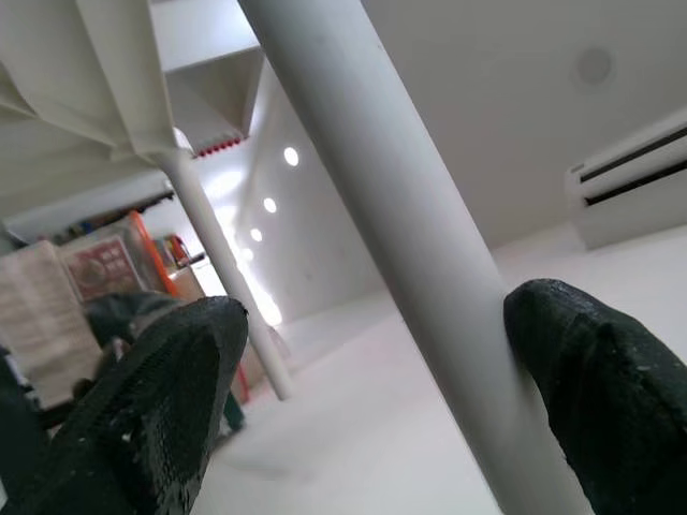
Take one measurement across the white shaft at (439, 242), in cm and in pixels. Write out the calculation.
Real size ~ 2.3 cm
Edge pixels: (381, 272), (474, 224)
Size in the image = sqrt((474 - 381)**2 + (272 - 224)**2) = 105 px
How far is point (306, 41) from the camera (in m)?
0.088
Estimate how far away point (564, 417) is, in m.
0.077
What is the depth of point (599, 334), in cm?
6.9
